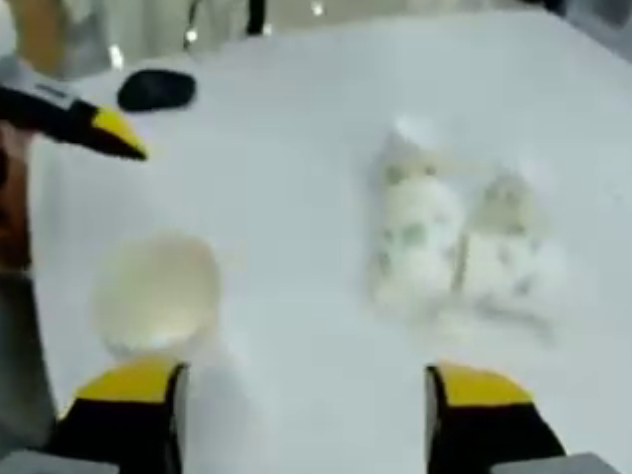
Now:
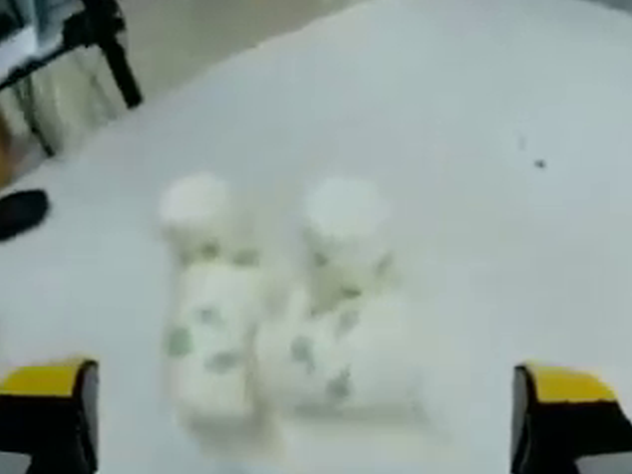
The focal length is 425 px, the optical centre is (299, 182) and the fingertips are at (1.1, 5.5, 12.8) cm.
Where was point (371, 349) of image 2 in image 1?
[549, 265]
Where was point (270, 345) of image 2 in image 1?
[479, 248]
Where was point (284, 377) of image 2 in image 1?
[486, 271]
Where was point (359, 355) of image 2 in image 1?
[539, 270]
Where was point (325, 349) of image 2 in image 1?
[522, 258]
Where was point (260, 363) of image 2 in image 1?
[467, 260]
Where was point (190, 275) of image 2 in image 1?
[418, 185]
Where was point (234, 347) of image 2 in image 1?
[454, 245]
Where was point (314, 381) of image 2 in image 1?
[506, 278]
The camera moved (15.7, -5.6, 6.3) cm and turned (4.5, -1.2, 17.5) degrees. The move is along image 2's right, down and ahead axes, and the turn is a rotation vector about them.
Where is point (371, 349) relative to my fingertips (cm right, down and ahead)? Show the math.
Match in image 1: (549, 265)
Lens distortion: too large to triangulate
Depth ~ 18.7 cm
Right of the camera ~ 3.4 cm
Down from the camera ~ 7.9 cm
From the fingertips = (right, down, depth) - fingertips = (3.4, 7.9, 18.7) - (1.1, 5.5, 12.8) = (2.3, 2.4, 5.9) cm
Would closing now pinch that exact spot? no
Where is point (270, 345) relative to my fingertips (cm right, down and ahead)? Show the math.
Match in image 1: (479, 248)
Lens distortion: too large to triangulate
Depth ~ 20.5 cm
Right of the camera ~ -1.5 cm
Down from the camera ~ 8.4 cm
From the fingertips = (right, down, depth) - fingertips = (-1.5, 8.4, 20.5) - (1.1, 5.5, 12.8) = (-2.6, 2.9, 7.7) cm
Would closing now pinch that exact spot? no
